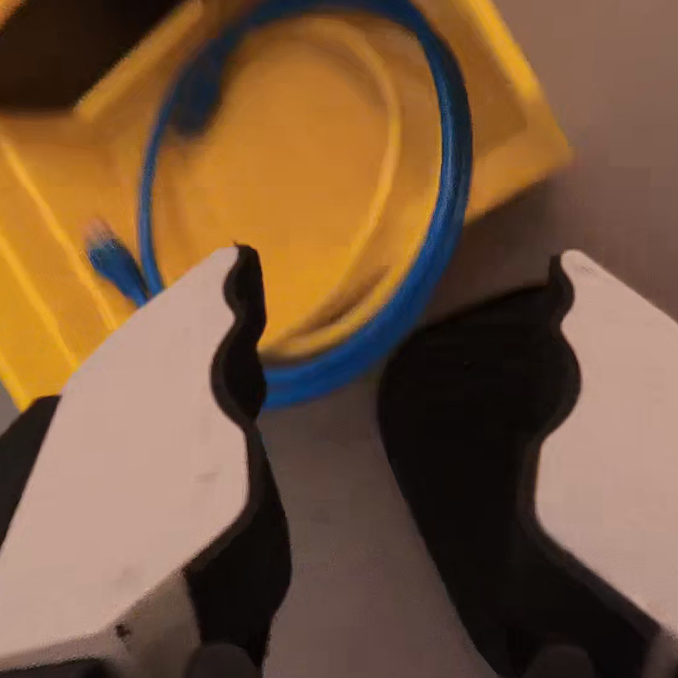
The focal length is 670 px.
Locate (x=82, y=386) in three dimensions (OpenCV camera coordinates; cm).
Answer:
(-3.4, 0.6, 9.7)

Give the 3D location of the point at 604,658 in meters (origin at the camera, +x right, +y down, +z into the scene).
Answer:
(0.027, 0.032, 0.067)

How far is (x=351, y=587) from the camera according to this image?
347 millimetres

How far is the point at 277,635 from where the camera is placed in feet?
1.231

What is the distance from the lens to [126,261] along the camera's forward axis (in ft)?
0.974

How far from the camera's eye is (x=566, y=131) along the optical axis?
0.818ft

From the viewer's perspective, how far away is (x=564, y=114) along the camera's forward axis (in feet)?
0.815

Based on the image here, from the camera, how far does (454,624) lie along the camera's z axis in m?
0.326

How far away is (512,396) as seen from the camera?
26.8 centimetres

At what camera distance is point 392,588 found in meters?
0.337

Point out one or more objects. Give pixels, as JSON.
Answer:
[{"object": "coiled blue ethernet cord", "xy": [450, 106]}, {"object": "pale yellow cord", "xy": [391, 123]}]
